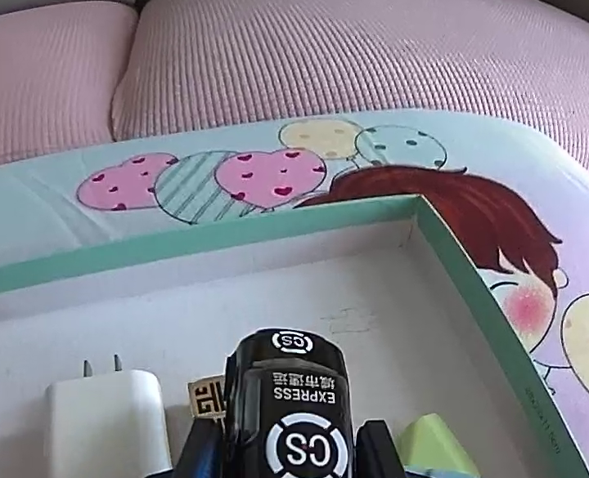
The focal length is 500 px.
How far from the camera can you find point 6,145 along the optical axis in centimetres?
36.6

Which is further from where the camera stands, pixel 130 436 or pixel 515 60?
pixel 515 60

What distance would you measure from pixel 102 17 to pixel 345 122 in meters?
0.52

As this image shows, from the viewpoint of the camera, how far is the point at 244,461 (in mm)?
97

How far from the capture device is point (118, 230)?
25.2cm

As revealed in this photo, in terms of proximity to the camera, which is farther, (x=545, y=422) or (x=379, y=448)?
(x=545, y=422)

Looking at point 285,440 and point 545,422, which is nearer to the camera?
point 285,440

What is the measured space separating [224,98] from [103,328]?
0.841 feet

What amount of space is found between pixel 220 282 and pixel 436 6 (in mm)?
542

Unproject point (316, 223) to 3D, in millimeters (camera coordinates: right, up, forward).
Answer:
(10, 7, 219)

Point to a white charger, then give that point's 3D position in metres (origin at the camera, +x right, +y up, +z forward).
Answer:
(103, 427), at (-0.060, -0.058, 0.141)

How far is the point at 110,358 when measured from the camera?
0.621 ft

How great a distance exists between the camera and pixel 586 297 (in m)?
0.21

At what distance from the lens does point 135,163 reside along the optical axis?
0.994 ft

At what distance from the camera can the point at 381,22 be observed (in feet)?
1.70

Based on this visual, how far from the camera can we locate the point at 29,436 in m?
0.16

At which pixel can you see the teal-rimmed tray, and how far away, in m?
[128,248], 0.203 m

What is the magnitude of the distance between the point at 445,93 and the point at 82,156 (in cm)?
30.2

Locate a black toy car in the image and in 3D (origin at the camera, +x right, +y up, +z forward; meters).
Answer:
(291, 452), at (0.000, -0.044, 0.097)

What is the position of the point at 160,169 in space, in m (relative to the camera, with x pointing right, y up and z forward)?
(-0.080, 0.043, 0.295)
